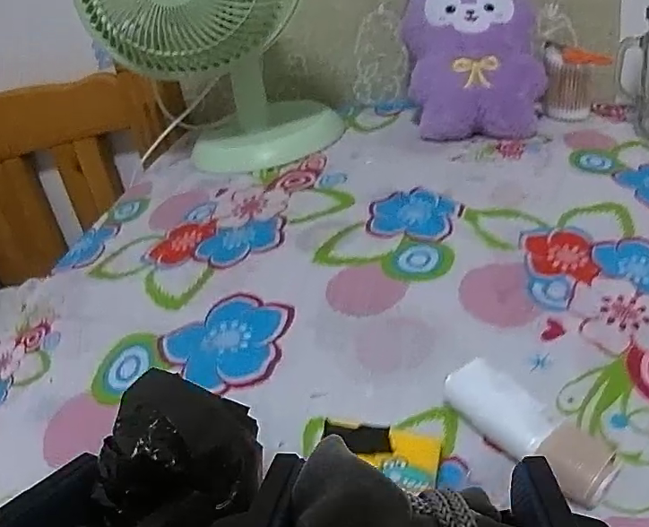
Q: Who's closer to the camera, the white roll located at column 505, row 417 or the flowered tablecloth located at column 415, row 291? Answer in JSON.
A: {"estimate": "white roll"}
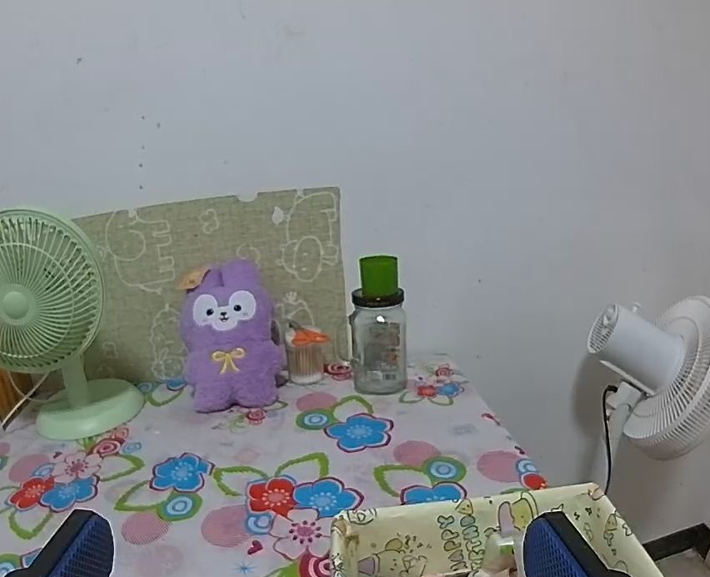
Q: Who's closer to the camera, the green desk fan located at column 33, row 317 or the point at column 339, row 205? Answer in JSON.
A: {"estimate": "green desk fan located at column 33, row 317"}
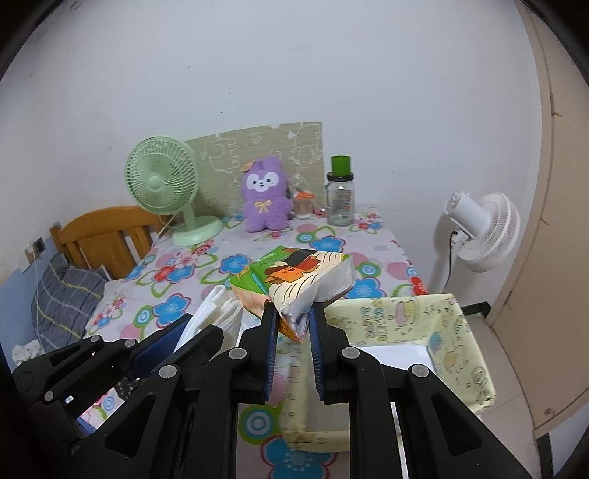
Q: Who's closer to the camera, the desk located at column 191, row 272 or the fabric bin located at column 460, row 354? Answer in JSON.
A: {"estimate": "fabric bin"}
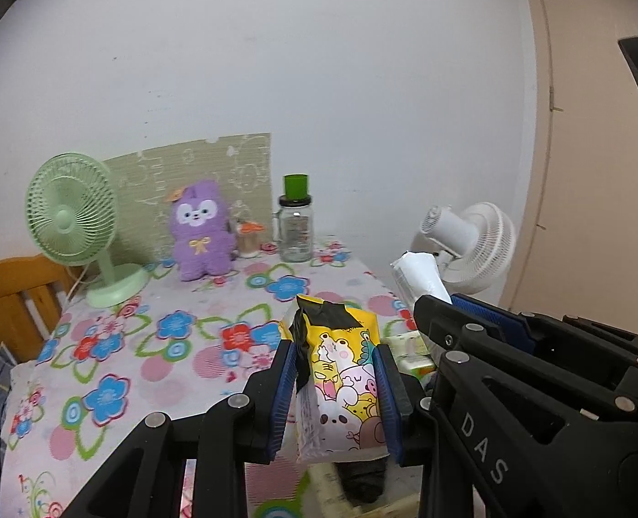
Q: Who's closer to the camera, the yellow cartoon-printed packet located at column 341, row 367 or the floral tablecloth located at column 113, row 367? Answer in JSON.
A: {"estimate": "yellow cartoon-printed packet"}
